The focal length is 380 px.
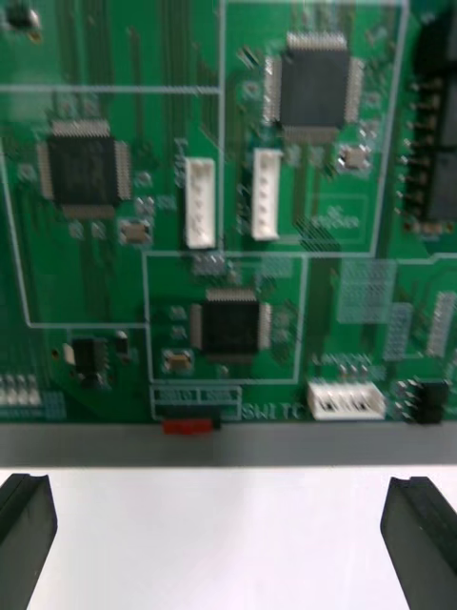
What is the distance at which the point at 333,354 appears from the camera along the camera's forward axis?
6.7 centimetres

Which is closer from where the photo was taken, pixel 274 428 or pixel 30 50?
pixel 30 50

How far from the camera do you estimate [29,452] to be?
0.237 feet

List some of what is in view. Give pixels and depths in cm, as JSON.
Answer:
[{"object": "board", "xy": [229, 191], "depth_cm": 5.7}]

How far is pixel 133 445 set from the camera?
0.072 metres

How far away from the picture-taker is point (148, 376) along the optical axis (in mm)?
67

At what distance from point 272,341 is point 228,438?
0.022 meters

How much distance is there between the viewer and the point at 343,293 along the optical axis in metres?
0.063

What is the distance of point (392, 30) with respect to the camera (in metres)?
0.051

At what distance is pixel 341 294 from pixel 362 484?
157 millimetres

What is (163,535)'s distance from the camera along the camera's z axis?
191 mm

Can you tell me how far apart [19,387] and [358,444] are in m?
0.065

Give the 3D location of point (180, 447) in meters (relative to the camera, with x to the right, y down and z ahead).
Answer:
(-0.008, 0.027, 0.072)

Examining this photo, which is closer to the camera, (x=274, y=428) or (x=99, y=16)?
(x=99, y=16)

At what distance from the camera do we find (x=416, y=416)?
0.233 feet

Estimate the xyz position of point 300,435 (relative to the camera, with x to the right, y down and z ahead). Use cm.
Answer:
(1.5, 2.5, 7.2)

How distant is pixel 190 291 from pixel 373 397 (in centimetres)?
3.8
